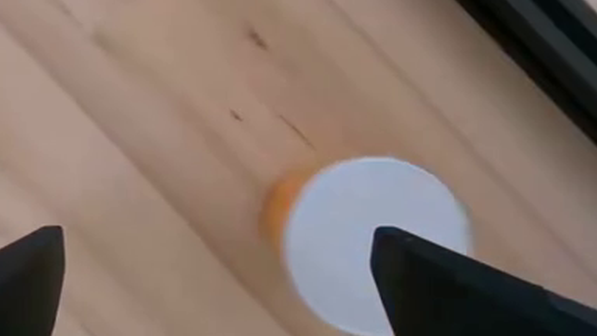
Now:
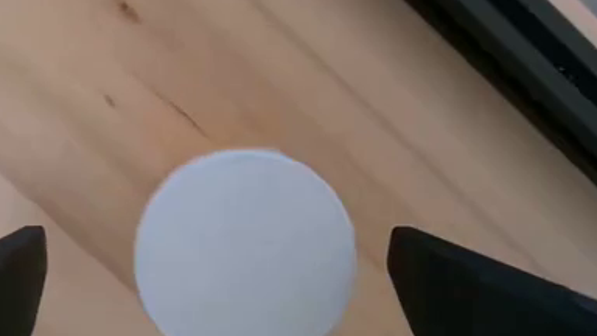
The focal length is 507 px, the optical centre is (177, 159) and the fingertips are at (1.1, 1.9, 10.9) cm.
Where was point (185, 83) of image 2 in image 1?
[301, 104]
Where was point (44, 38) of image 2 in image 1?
[185, 58]
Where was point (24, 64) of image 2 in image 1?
[166, 80]
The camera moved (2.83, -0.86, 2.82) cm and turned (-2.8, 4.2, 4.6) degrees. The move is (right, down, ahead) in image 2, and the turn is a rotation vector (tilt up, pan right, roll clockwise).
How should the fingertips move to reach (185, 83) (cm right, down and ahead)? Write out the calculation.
In image 1: (301, 104)
Lens distortion: small
With the camera's turn undone = (301, 104) rotated by (2.8, -4.2, -4.6) degrees = (257, 72)
Shift in x = 257 - 185 = 72 px
Pixels from centre = 257 - 177 = 80 px
Depth = (focal length · move right - pixels from centre · move ahead) / shift = (507 · 2.83 - 80 · 2.82) / 72 = (1434.81 - 225.6) / 72 = 1209.21 / 72 = 16.8 cm
Right of the camera = (x - centre x) · depth / focal length = (185 - 177) · 16.8 / 507 = 0.3 cm
Down from the camera = (y - centre y) · depth / focal length = (83 - 159) · 16.8 / 507 = -2.5 cm
Offset = (right, down, depth) - fingertips = (0.3, -2.5, 16.8) - (1.1, 1.9, 10.9) = (-0.8, -4.4, 5.9) cm
Between the fingers? no
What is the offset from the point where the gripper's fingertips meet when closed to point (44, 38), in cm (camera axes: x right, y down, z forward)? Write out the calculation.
In image 1: (185, 58)
Lens distortion: small
With the camera's turn undone = (185, 58) rotated by (2.8, -4.2, -4.6) degrees = (138, 33)
Shift in x = 138 - 44 = 94 px
Pixels from centre = 138 - 177 = -39 px
Depth = (focal length · move right - pixels from centre · move ahead) / shift = (507 · 2.83 - (-39) · 2.82) / 94 = (1434.81 - (-109.98)) / 94 = 1544.79 / 94 = 16.4 cm
Right of the camera = (x - centre x) · depth / focal length = (44 - 177) · 16.4 / 507 = -4.3 cm
Down from the camera = (y - centre y) · depth / focal length = (38 - 159) · 16.4 / 507 = -3.9 cm
Offset = (right, down, depth) - fingertips = (-4.3, -3.9, 16.4) - (1.1, 1.9, 10.9) = (-5.4, -5.8, 5.5) cm
Between the fingers? no
